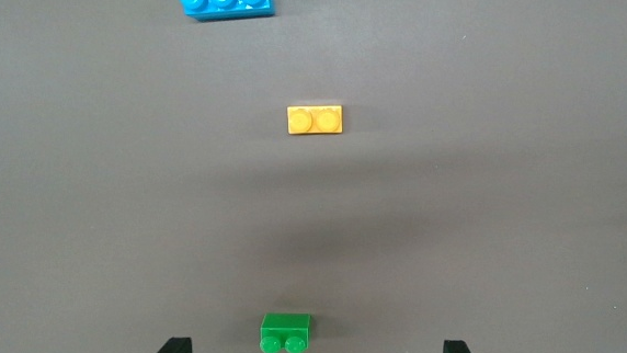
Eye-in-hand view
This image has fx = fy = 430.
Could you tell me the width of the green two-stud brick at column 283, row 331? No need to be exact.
6 cm
